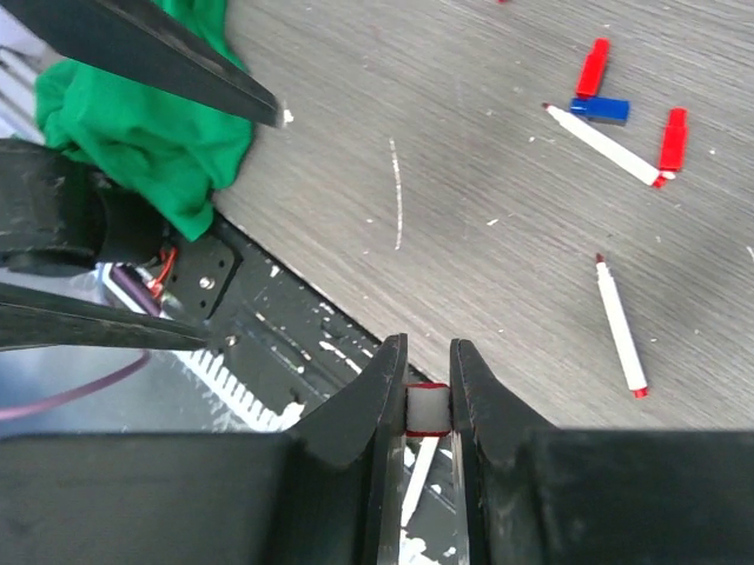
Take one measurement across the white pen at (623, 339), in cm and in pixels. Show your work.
Actual span ≈ 8.7 cm
Endpoints: (597, 255), (641, 396)
Span in pixels = √((641 − 597)² + (396 − 255)²) = 148 px
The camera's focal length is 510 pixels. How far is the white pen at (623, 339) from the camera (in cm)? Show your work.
Depth = focal length × actual span / span in pixels = 510 × 8.7 / 148 = 30.0 cm
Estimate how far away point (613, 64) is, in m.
0.303
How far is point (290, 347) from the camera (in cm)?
40.2
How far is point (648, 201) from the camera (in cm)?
29.7
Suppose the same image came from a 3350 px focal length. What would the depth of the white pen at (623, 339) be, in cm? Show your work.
Depth = focal length × actual span / span in pixels = 3350 × 8.7 / 148 = 196.9 cm
